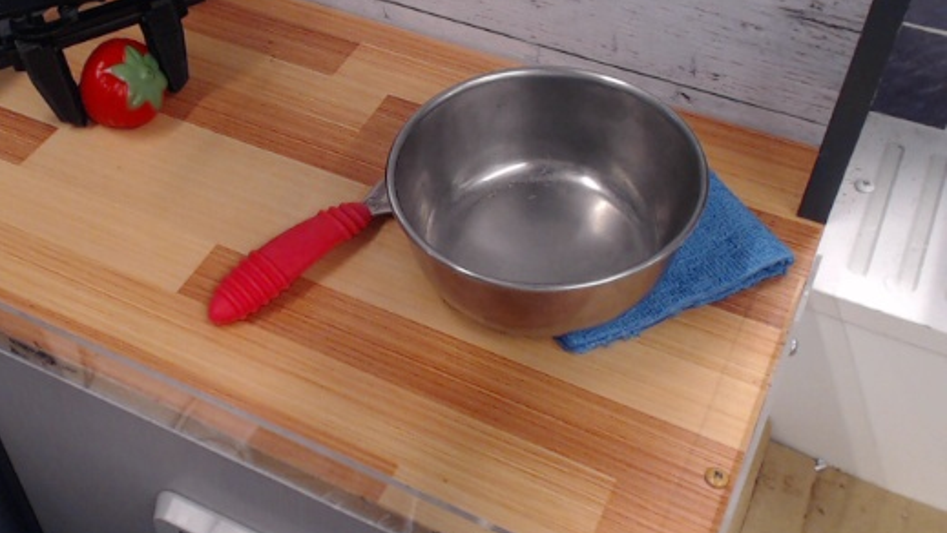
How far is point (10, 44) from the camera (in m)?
0.50
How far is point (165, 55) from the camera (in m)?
0.51
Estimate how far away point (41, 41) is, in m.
0.49
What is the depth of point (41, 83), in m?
0.50
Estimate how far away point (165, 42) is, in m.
0.51
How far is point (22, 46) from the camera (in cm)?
48.8
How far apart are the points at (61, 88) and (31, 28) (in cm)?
3.0
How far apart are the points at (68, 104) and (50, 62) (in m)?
0.03
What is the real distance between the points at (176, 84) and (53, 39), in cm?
6.0
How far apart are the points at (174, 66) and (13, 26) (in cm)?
7.3
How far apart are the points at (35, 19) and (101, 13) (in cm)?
3.2
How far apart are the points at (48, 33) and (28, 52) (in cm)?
1.4
